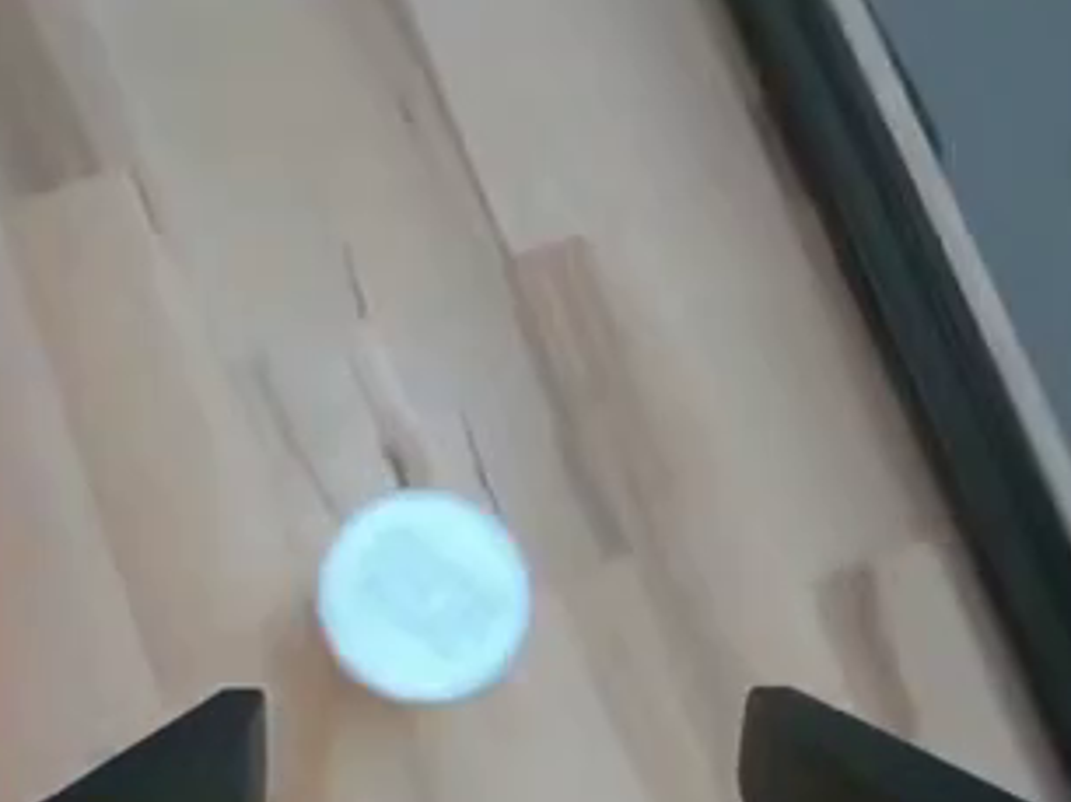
Estimate the white cap at (421,576)'s real width, not how big it looks in the image. Roughly is fine.
Answer: Close to 4 centimeters.
